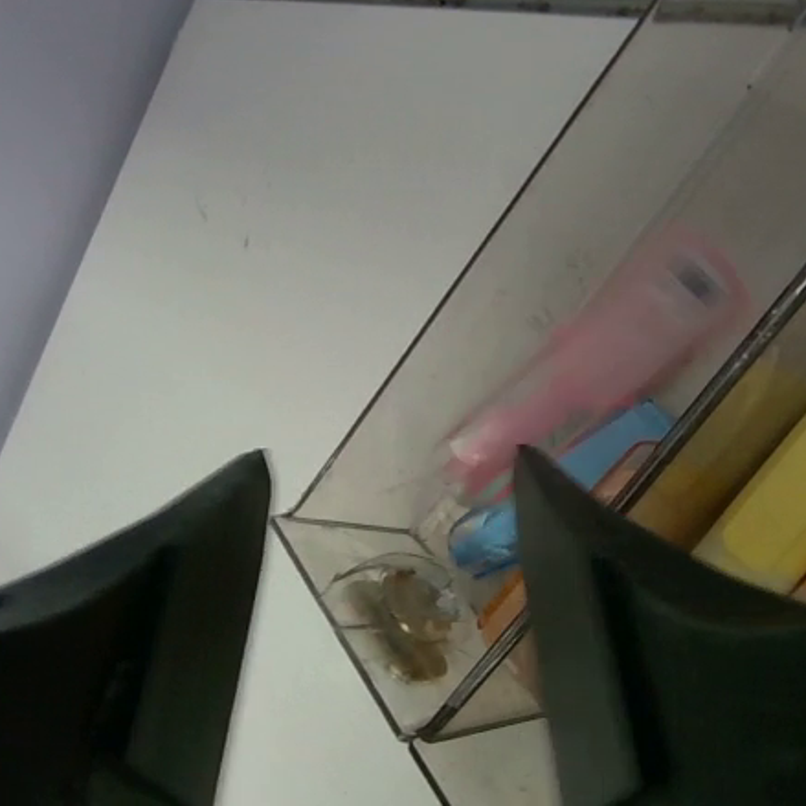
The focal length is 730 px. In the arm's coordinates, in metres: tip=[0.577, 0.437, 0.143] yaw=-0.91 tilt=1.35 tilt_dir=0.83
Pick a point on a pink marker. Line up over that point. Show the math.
Pink marker: pixel (676, 292)
Going straight down, the gripper lands at: (596, 533)
Offset right in the image ~ 0.037 m
Offset up in the image ~ 0.067 m
Image right, in the arm's axes = (cos(yaw), sin(yaw)) = (cos(-0.91), sin(-0.91)) = (0.614, -0.790)
Image up, in the arm's axes = (-sin(yaw), cos(yaw)) = (0.790, 0.614)
Move = offset right * image right + offset up * image up = 0.037 * (0.614, -0.790) + 0.067 * (0.790, 0.614) = (0.076, 0.012) m
Target = tip + move = (0.577, 0.437) + (0.076, 0.012) = (0.653, 0.449) m
Length of the move = sqrt(0.076**2 + 0.012**2) = 0.077 m
Lined up before moving (within 0.02 m)? 0.077 >= 0.02, so no
